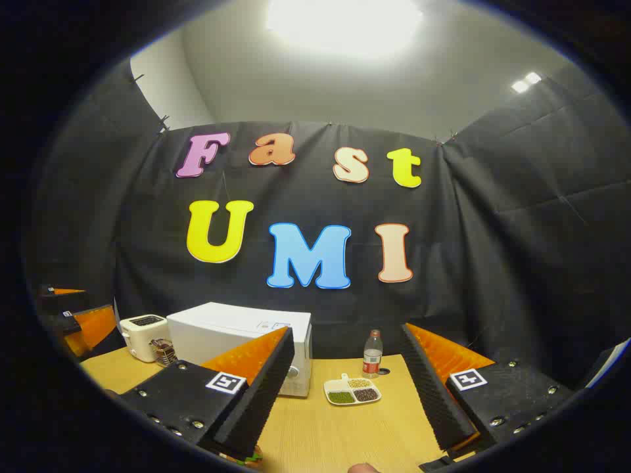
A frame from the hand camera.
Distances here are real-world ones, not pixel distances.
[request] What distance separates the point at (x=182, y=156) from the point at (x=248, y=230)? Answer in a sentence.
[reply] Measured in 3D, the distance from the point at (x=182, y=156) to the point at (x=248, y=230) is 64.1cm.
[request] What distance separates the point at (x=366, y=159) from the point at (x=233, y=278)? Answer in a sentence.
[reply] Measured in 3D, the distance from the point at (x=366, y=159) to the point at (x=233, y=278) is 89.0cm.
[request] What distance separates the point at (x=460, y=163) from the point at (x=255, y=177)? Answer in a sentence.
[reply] Measured in 3D, the distance from the point at (x=460, y=163) to the point at (x=255, y=177) is 104.1cm.
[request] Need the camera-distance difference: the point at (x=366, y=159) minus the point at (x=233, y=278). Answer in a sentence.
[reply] Seen from the camera, the point at (x=366, y=159) lies further off than the point at (x=233, y=278) by about 18.9cm.
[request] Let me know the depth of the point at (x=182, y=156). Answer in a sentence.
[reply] The camera sees the point at (x=182, y=156) at a depth of 89.8cm.
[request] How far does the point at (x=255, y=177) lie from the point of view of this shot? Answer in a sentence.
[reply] The depth of the point at (x=255, y=177) is 90.8cm.
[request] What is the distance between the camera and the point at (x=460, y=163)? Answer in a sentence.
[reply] The point at (x=460, y=163) lies at roughly 85.6cm from the camera.
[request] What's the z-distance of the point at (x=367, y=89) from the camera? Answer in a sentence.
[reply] The camera sees the point at (x=367, y=89) at a depth of 149.4cm.
